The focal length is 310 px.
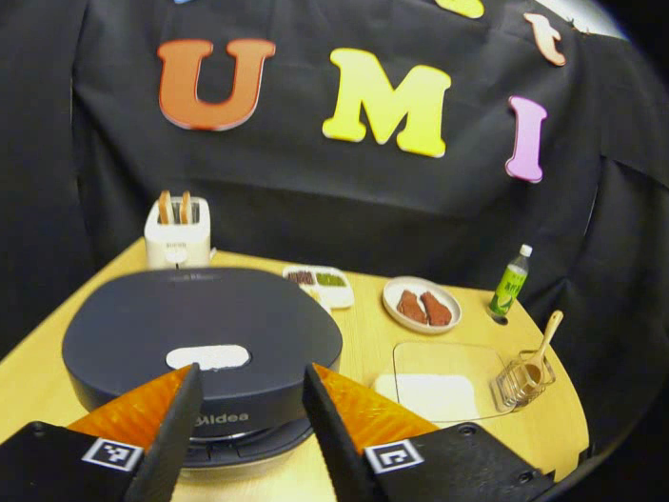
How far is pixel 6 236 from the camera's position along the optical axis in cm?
41.6

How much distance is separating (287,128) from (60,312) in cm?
70.5

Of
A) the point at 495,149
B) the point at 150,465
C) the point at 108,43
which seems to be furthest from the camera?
the point at 495,149

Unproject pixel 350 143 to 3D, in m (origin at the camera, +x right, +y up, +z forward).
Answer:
(0.053, 0.314, 0.745)

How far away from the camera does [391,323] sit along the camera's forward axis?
62.0 centimetres

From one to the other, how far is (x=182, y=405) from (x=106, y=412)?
0.106 feet

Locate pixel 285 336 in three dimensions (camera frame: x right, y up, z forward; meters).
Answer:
(-0.037, -0.079, 0.234)

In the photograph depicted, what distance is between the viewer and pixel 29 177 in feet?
1.47

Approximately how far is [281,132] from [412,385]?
27.13 inches

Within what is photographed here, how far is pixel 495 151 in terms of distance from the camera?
0.77 meters

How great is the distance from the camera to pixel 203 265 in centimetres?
51.3

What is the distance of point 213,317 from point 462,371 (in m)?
0.46

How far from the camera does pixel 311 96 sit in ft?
2.21

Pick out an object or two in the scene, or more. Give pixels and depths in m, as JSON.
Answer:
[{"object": "rice cooker", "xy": [202, 340], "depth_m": 0.208}]

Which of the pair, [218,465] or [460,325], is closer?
[218,465]

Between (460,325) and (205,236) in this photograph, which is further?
(460,325)

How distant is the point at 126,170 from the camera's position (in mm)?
656

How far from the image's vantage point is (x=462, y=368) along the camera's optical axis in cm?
49.4
